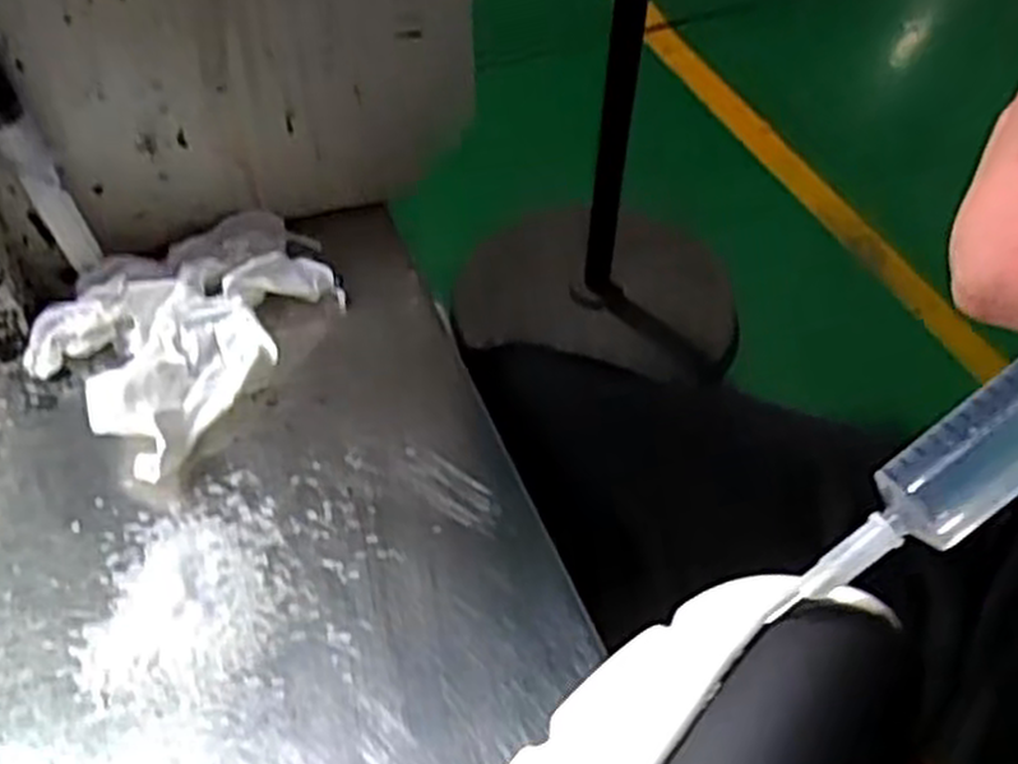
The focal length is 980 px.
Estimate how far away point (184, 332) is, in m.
0.369
